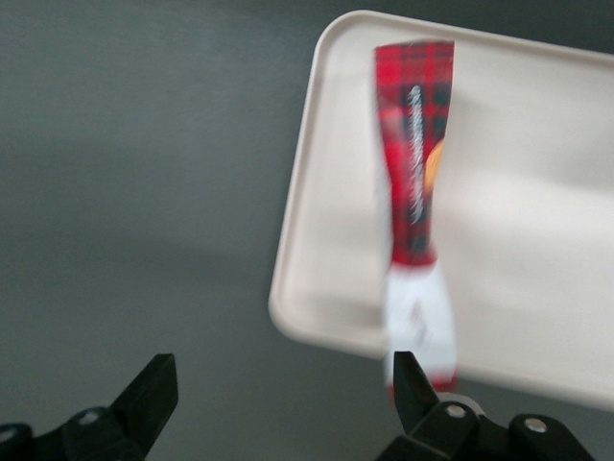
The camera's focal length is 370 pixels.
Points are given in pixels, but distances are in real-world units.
How far is pixel [263, 391] away from pixel [422, 63]?
The direct distance between pixel [263, 391] and pixel [422, 63] works out to 30.8 cm.

How far does pixel [41, 349] lie from the point of view of this shot?
The distance from the camera to pixel [41, 349] is 36.6 cm.

Work out how far pixel [263, 391] is from the camera's viewpoint.
Judging by eye, pixel [263, 391] is 35.7 cm from the camera.

Need the closer of pixel [202, 200] and pixel [388, 143] to the camera.
Between pixel [202, 200] and pixel [388, 143], the lens is nearest to pixel [388, 143].

How far away from the viewer does pixel [568, 181] sit?
Pixel [568, 181] sits 27.9 cm from the camera.

How far from the camera would you say pixel [217, 74] is?
The range from the camera to pixel [217, 74] is 29.0 cm.

What depth does the camera see pixel [422, 63] at?
From the lens, pixel [422, 63] is about 22.6 cm away.

